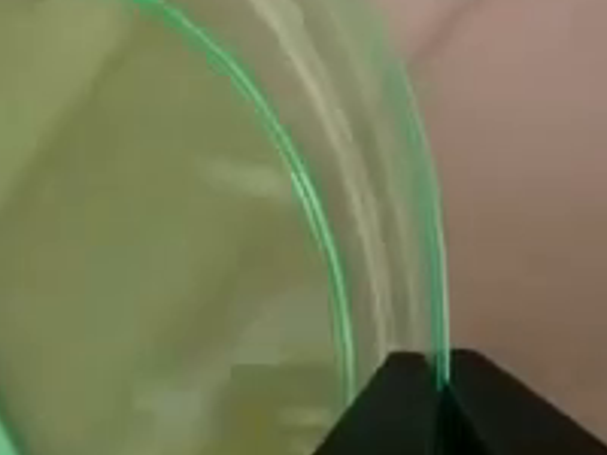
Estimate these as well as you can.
### What's the z-distance of the surface at (541, 50) from the camera? Tell me briefly.
The surface at (541, 50) sits 12.4 cm from the camera.

### What's the z-distance of the surface at (86, 19) from the camera? Tell me briefly.
The surface at (86, 19) sits 13.9 cm from the camera.

### What's the z-distance of the surface at (13, 153) from the camera? Tell me briefly.
The surface at (13, 153) sits 14.0 cm from the camera.

